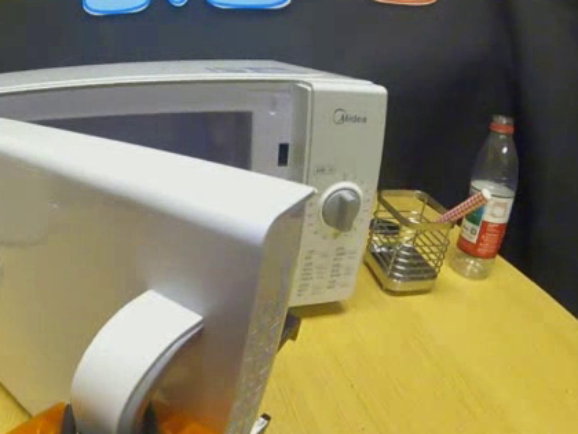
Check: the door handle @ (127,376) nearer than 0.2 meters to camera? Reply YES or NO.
YES
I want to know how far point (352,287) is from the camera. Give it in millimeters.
462 millimeters
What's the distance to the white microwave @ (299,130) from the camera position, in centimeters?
34.7 centimeters
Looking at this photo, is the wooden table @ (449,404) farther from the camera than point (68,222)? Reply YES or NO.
YES
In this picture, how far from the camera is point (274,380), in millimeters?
363 millimeters
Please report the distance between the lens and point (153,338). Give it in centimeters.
11.5 centimeters
